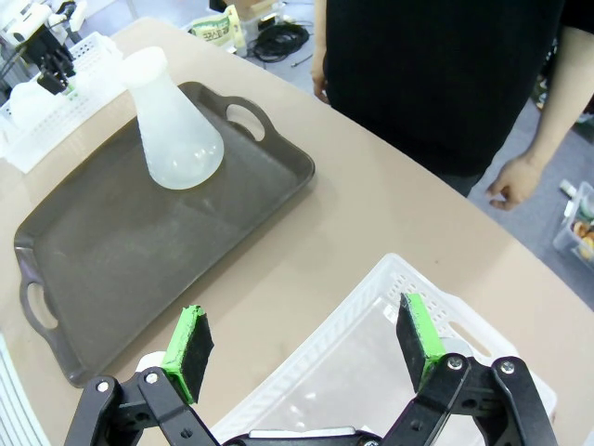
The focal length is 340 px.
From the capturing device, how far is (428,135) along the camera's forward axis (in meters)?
0.462

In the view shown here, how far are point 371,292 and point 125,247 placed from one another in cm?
29.8

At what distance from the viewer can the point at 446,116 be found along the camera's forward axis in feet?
1.377

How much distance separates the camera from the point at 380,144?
0.425 meters

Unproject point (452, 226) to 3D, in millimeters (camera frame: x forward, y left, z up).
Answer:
(367, -182, 6)

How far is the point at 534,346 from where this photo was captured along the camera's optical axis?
0.294 meters

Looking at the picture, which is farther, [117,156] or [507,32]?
[117,156]

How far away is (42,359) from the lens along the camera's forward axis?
0.328 m

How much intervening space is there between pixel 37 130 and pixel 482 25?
668 mm

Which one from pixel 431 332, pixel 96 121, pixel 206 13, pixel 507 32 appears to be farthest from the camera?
pixel 206 13

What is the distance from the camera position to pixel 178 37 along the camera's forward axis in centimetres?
59.7

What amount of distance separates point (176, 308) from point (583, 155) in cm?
202.8

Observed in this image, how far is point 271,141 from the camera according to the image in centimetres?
41.6

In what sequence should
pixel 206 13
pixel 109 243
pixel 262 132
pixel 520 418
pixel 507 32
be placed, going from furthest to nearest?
1. pixel 206 13
2. pixel 262 132
3. pixel 109 243
4. pixel 507 32
5. pixel 520 418

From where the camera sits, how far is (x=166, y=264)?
14.57 inches

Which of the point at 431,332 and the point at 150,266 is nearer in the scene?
the point at 431,332

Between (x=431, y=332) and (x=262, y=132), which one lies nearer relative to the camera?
(x=431, y=332)

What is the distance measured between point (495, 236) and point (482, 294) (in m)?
0.076

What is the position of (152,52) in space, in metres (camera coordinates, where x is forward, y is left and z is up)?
(0.276, 0.142, 0.175)

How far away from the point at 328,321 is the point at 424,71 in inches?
13.23

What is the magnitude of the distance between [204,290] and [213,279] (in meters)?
0.016

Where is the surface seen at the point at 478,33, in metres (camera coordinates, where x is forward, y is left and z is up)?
(0.299, -0.208, 0.227)

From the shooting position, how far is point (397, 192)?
0.392 m
